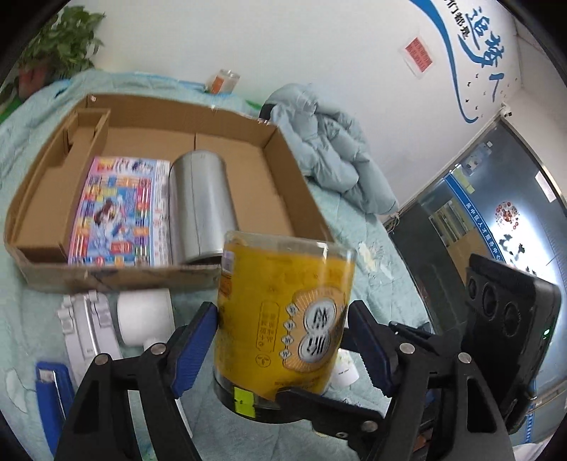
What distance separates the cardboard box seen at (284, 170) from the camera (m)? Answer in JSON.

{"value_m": 0.437}

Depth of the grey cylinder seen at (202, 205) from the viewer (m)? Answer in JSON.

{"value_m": 0.227}

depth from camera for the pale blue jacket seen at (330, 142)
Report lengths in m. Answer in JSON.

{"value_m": 0.553}

